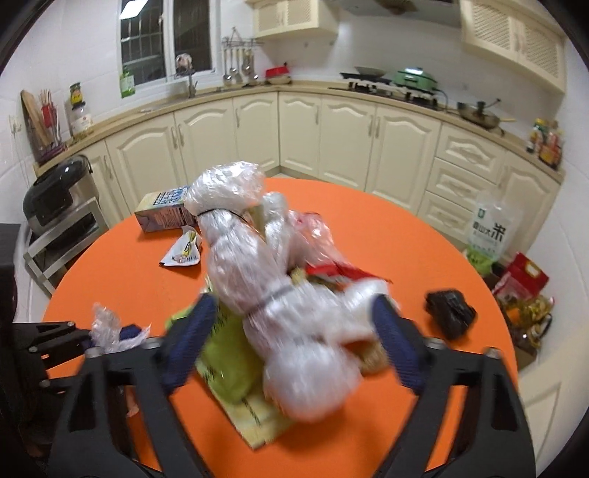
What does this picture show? A gripper is reaching toward a heap of plastic bags and packets on an orange table in a kitchen.
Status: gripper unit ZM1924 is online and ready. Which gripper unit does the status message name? The status message names gripper unit ZM1924.
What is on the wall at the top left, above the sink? A window
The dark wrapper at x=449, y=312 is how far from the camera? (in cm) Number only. 16.0
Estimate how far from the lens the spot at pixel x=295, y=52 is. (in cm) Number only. 180.0
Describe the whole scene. A round orange table stands in a kitchen, with a pile of clear plastic bags, packets and a small box on it. Cream cabinets with a wooden-coloured countertop curve along the walls behind it, holding a stove, pans and bottles. Dark gripper fingers reach in from the bottom of the view.
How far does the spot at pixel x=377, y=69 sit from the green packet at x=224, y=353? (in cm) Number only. 180.1
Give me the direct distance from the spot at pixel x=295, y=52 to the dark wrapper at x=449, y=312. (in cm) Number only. 257.0
